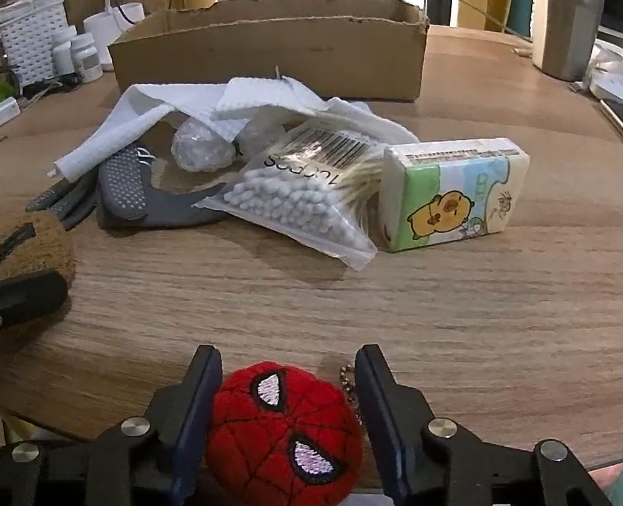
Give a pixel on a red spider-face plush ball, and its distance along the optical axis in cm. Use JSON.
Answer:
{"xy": [286, 435], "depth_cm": 9.3}

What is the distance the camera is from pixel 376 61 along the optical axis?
0.847ft

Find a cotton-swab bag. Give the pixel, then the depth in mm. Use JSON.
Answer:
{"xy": [299, 201], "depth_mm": 161}

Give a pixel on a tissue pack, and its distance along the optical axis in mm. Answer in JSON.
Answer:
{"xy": [454, 192], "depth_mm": 151}

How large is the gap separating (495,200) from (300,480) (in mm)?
139

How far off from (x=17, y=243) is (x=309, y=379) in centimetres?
14.9

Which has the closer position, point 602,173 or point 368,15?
point 602,173

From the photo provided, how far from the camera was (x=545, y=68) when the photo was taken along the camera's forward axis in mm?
352

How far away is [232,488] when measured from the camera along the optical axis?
0.089 m

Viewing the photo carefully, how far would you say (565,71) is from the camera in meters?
0.337

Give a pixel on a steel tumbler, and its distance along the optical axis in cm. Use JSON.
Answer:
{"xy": [568, 20], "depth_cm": 29.2}

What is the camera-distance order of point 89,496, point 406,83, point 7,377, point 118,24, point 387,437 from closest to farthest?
point 89,496
point 387,437
point 7,377
point 406,83
point 118,24

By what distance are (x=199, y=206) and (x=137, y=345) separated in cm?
7.2

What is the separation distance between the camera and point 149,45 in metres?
0.252

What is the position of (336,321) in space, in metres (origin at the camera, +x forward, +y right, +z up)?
(0.151, 0.010, -0.027)

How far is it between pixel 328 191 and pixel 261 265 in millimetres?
45

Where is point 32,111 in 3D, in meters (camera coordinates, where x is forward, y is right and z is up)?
(0.345, -0.328, 0.170)

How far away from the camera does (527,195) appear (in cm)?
20.1

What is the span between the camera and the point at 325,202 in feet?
0.511

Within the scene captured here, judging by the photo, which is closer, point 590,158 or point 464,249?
point 464,249

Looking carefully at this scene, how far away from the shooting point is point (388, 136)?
186 millimetres
